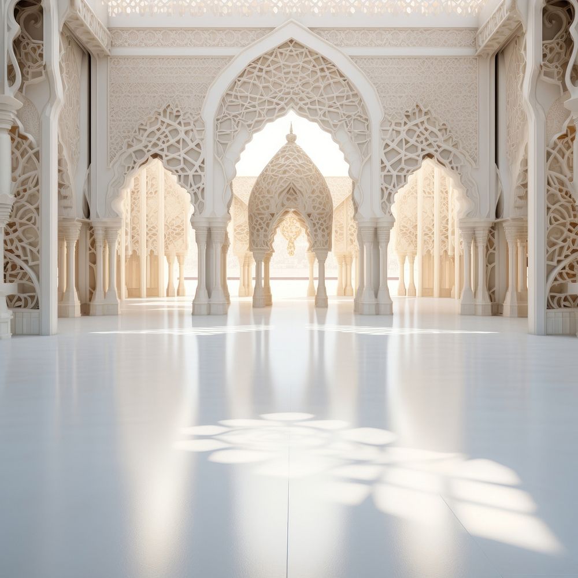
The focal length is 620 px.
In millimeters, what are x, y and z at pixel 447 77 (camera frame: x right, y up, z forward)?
(2519, 3363, 9852)

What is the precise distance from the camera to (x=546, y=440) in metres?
2.33

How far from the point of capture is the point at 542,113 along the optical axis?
698 centimetres

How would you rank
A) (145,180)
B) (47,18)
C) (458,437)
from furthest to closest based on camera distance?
(145,180), (47,18), (458,437)

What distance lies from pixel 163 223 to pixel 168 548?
18.3 meters

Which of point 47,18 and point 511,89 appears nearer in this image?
point 47,18

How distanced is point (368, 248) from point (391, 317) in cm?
121

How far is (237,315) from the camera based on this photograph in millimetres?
9914

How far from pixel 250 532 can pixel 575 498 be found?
0.92m

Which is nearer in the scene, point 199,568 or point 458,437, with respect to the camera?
point 199,568

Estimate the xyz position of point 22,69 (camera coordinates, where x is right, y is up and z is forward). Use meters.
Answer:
(-3.02, 2.49, 7.04)

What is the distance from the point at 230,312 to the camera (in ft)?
35.3

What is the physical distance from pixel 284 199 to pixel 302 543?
38.0 ft

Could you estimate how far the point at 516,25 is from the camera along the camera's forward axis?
343 inches

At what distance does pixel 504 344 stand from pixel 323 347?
67.1 inches

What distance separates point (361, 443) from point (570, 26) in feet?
20.0

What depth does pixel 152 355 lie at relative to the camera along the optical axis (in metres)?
4.82

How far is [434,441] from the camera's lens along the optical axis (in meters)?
2.33

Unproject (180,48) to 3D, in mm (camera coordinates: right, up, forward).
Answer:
(-1698, 3764, 9727)

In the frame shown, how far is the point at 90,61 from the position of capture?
32.4ft

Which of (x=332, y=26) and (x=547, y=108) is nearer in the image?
(x=547, y=108)

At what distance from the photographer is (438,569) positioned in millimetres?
1327

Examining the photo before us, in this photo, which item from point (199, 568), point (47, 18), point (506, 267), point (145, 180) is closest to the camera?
point (199, 568)
